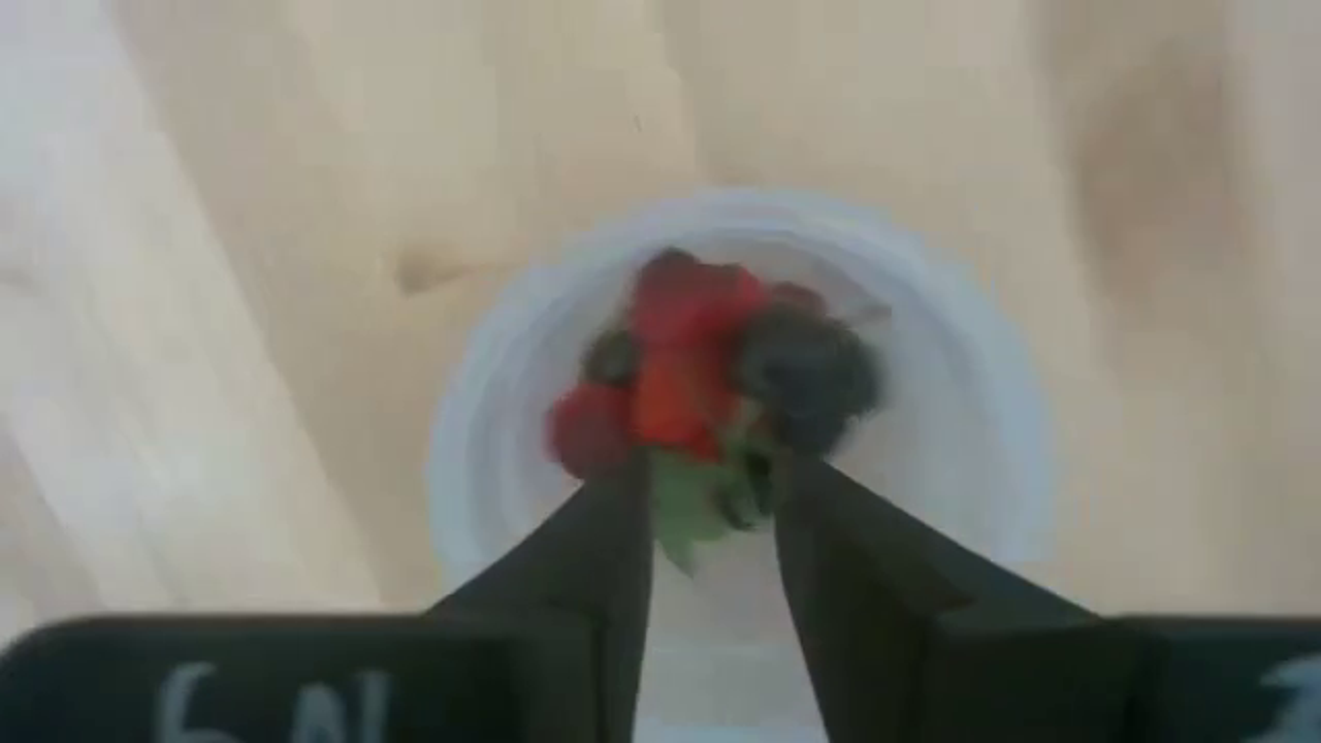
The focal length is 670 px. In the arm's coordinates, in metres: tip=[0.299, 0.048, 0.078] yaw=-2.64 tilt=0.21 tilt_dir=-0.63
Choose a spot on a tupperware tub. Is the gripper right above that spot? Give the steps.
Tupperware tub: pixel (946, 453)
Where the gripper would land: (723, 384)
Gap right in the image ≈ 0.065 m
Gap up in the image ≈ -0.020 m
Image right, in the arm's axes = (cos(yaw), sin(yaw)) = (cos(-2.64), sin(-2.64)) = (-0.877, -0.481)
Image up, in the arm's axes = (-sin(yaw), cos(yaw)) = (0.481, -0.877)
Move = gap right · image right + gap up · image up = 0.065 · (-0.877, -0.481) + (-0.020) · (0.481, -0.877) = (-0.067, -0.014) m
Goal = tip + move = (0.299, 0.048) + (-0.067, -0.014) = (0.232, 0.034) m
Distance to move = √((-0.067)² + (-0.014)²) = 0.068 m
Lined up (within 0.02 m)? 0.068 ≥ 0.02, so no
